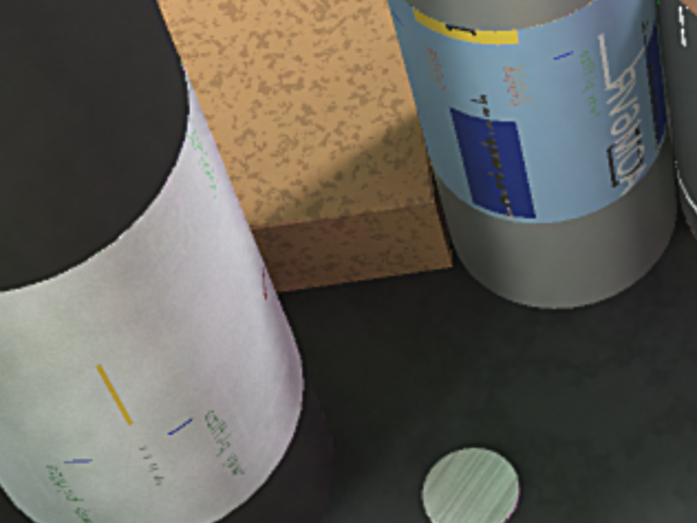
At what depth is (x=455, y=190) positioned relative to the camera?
0.572m

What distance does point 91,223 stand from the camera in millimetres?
441

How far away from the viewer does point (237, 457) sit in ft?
1.728

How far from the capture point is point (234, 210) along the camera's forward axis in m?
0.497

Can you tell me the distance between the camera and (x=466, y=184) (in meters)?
0.564

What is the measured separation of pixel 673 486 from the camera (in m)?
0.566

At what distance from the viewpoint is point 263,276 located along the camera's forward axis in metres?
0.521

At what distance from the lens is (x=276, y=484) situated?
54.8 cm

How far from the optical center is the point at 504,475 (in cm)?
57.4
